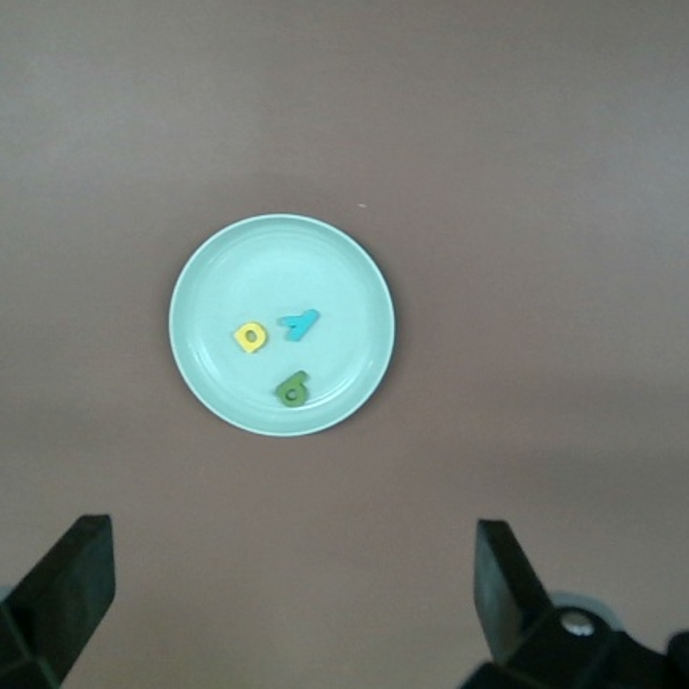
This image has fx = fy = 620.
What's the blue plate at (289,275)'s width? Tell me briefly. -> Maybe 20.0 cm.
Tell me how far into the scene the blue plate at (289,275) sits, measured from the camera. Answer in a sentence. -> I'd say 55.6 cm.
